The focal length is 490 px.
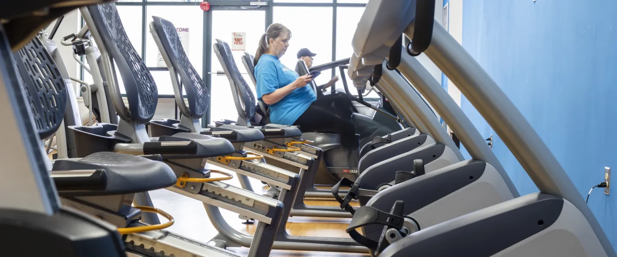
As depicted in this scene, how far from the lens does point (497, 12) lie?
3457 millimetres

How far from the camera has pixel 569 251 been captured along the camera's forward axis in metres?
0.92

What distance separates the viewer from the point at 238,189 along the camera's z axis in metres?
1.58

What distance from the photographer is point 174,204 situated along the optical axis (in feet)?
10.4

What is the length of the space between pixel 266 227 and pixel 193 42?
720 cm

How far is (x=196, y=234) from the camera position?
7.73 feet

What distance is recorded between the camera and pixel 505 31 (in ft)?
10.6

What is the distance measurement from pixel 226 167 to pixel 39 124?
1120mm

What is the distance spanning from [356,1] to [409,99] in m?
6.35

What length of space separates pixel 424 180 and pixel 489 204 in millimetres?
190

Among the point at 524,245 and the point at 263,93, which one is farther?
the point at 263,93

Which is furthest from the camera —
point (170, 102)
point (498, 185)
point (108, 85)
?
point (170, 102)

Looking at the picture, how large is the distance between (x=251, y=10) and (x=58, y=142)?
5.82m

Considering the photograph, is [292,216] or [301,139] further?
[301,139]

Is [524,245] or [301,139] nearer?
[524,245]

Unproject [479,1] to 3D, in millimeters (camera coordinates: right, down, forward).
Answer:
(1474, -1090, 4207)

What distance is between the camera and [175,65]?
214cm

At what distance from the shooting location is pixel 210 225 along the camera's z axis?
2588mm

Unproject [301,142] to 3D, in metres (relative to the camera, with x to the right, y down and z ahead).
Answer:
(-0.05, 0.09, 3.08)

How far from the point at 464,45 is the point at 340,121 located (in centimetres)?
203

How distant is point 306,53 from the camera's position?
4828 mm

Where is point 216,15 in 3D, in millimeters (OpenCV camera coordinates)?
(-1565, -1921, 8281)

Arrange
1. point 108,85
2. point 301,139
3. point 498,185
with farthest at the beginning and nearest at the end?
1. point 301,139
2. point 108,85
3. point 498,185
